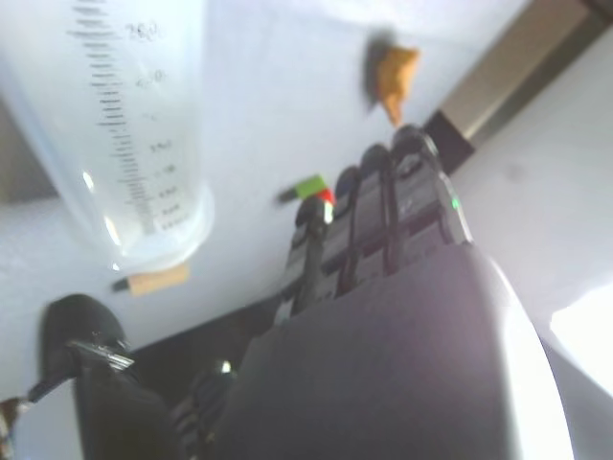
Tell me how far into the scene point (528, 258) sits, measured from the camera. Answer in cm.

48.4

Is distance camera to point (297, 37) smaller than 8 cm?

no

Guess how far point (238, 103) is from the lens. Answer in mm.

211

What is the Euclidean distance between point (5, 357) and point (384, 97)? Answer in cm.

50.1

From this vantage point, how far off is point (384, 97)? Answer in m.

0.259

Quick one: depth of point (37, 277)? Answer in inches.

10.4

